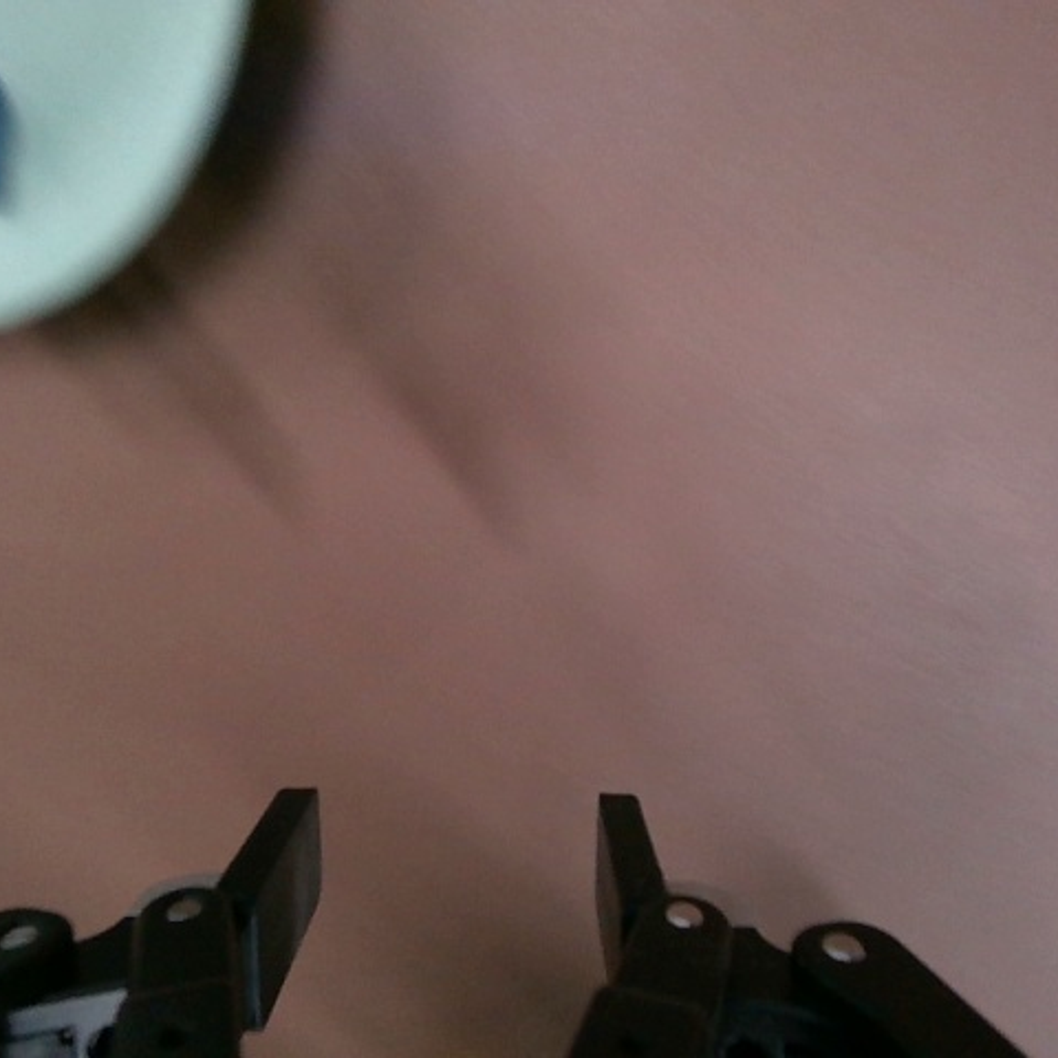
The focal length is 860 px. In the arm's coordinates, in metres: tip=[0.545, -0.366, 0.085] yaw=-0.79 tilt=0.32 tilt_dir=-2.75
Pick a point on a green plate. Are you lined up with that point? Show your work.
Green plate: pixel (106, 177)
Where the gripper would land: (512, 632)
Offset right in the picture ≈ -0.090 m
Offset up in the picture ≈ 0.125 m
Picture right, in the arm's axes = (cos(yaw), sin(yaw)) = (cos(-0.79), sin(-0.79)) = (0.704, -0.710)
Picture up, in the arm's axes = (-sin(yaw), cos(yaw)) = (0.710, 0.704)
Move = offset right × picture right + offset up × picture up = -0.090 × (0.704, -0.710) + 0.125 × (0.710, 0.704) = (0.025, 0.152) m
Target = tip + move = (0.545, -0.366) + (0.025, 0.152) = (0.570, -0.214) m
Distance to move = √(0.025² + 0.152²) = 0.154 m
Lined up (within 0.02 m)? 0.154 ≥ 0.02, so no
